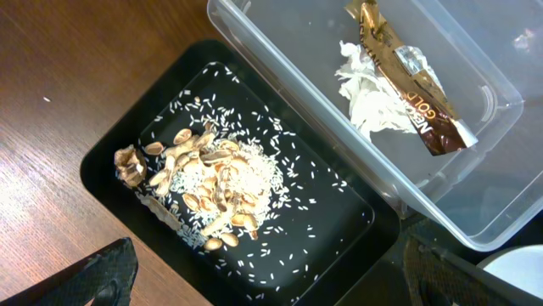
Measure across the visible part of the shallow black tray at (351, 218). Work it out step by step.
True size ≈ 19.6 cm
Opposite edges: (173, 267), (309, 126)
Apparent size = √((309 − 173)² + (267 − 126)²) = 196 px
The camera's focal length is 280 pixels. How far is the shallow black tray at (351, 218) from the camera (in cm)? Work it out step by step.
Distance = focal length × true size / apparent size = 280 × 19.6 / 196 = 28.0 cm
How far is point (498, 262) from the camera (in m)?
0.295
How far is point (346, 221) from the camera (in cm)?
30.2
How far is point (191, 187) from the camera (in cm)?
29.1
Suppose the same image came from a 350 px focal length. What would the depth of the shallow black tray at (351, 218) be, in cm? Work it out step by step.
Distance = focal length × true size / apparent size = 350 × 19.6 / 196 = 35.0 cm
